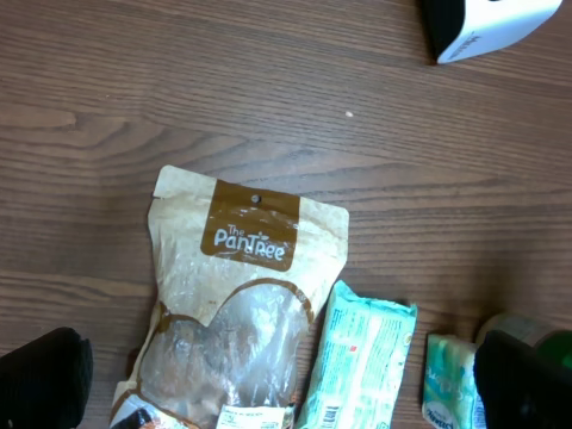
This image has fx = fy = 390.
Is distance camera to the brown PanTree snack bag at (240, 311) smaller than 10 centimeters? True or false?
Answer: False
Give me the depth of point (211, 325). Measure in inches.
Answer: Approximately 10.8 inches
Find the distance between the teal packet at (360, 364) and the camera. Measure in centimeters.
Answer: Approximately 30.9 centimeters
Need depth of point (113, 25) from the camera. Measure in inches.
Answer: Approximately 11.6 inches
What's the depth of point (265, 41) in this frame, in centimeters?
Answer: Approximately 31.8 centimeters
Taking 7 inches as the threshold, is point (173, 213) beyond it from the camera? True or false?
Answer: True
